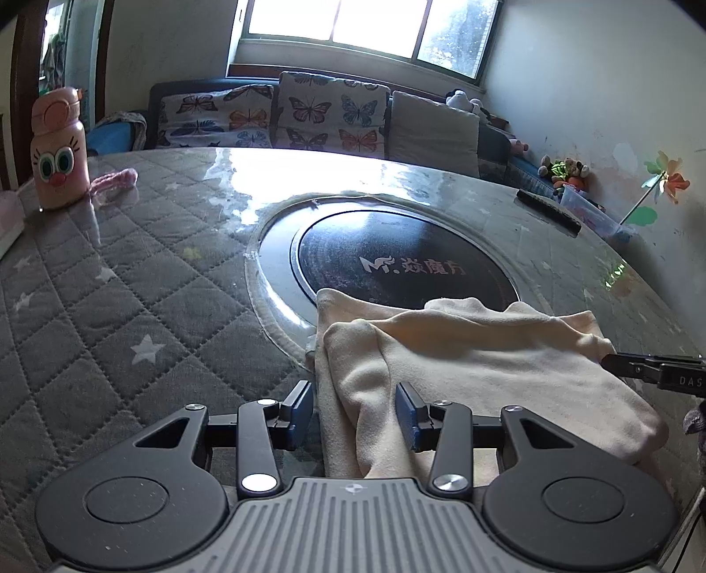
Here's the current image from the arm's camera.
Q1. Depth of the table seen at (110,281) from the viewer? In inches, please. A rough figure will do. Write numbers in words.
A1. eight inches

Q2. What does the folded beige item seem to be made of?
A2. Fabric

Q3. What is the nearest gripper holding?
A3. Nothing; its jaws are open

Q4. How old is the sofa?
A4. The photo can't show how old the sofa is.

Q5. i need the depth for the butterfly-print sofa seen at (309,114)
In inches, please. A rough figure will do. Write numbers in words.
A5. fifty-nine inches

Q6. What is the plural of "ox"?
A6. Oxen

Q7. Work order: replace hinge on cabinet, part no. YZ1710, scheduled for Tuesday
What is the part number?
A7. YZ1710

